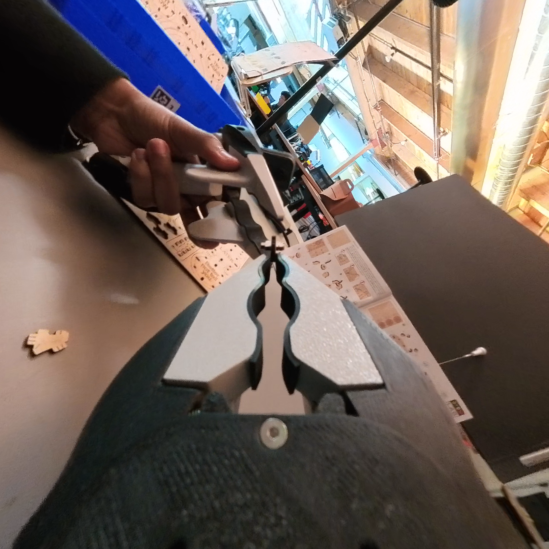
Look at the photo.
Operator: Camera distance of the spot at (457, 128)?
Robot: Looks like 2.984 m.
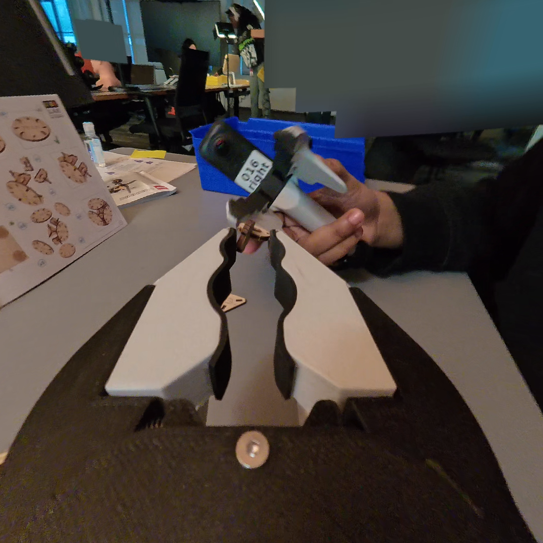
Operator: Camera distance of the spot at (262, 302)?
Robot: Looks like 0.284 m.
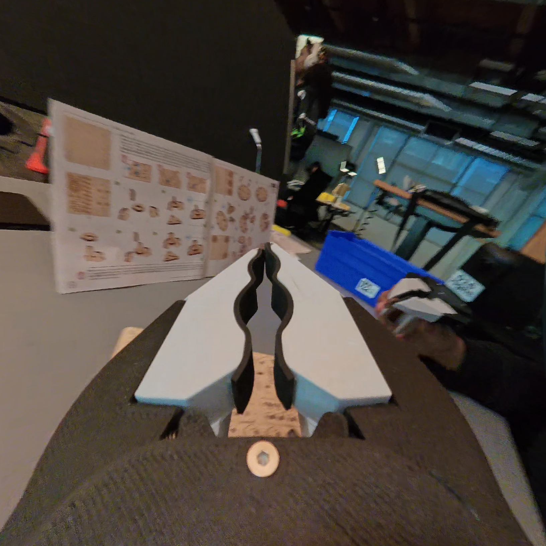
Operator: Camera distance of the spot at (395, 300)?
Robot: Looks like 0.302 m.
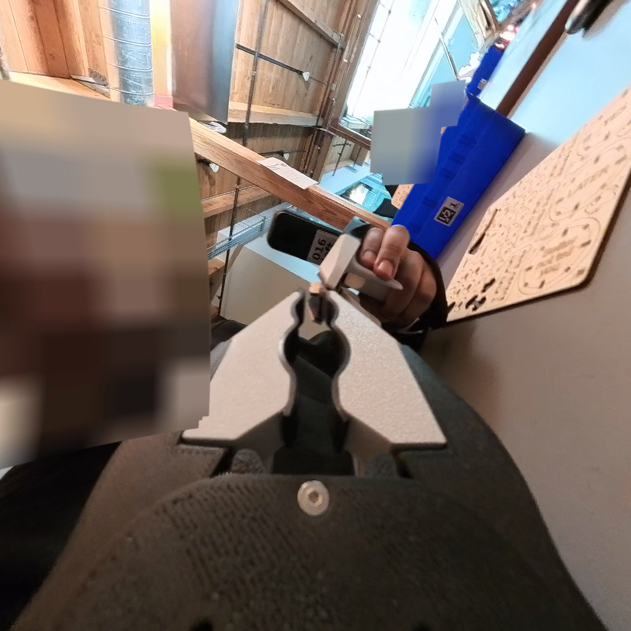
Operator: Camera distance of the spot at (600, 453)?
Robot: Looks like 0.094 m.
